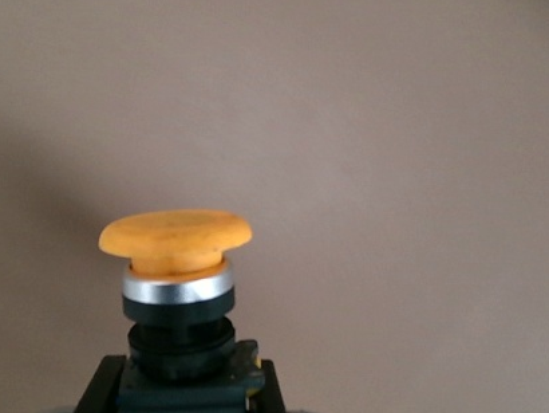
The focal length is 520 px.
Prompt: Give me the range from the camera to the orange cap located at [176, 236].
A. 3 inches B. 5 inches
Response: B

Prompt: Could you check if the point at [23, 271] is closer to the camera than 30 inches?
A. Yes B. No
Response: A

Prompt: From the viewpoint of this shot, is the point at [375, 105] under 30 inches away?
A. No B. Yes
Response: B

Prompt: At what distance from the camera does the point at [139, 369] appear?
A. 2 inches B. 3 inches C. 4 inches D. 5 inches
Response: D

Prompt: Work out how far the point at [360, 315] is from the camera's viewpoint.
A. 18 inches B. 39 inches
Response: A

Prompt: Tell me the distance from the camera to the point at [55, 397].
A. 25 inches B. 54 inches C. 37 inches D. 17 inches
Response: D

